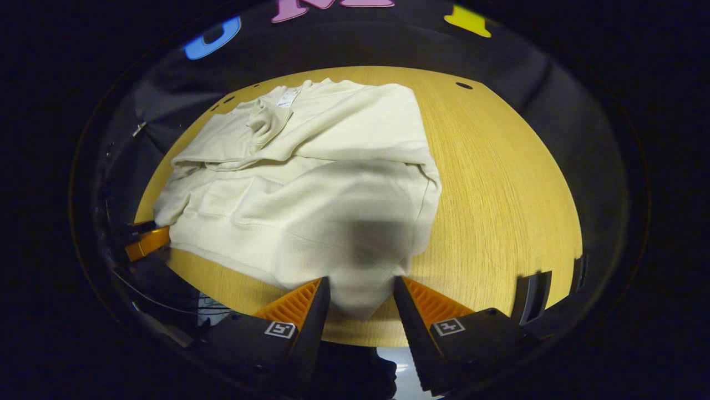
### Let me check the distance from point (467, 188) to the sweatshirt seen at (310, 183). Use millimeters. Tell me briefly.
I get 174 mm.

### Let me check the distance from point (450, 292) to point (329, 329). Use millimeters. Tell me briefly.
I get 112 mm.

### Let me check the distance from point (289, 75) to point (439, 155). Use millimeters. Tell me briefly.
I get 682 mm.

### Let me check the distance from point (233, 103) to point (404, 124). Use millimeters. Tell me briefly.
I get 609 mm.

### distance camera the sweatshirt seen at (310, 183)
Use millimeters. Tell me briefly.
Roughly 173 mm.

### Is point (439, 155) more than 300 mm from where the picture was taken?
No

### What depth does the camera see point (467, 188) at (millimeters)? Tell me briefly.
Close to 177 mm.

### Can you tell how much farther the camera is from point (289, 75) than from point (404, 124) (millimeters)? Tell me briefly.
My estimate is 249 mm.

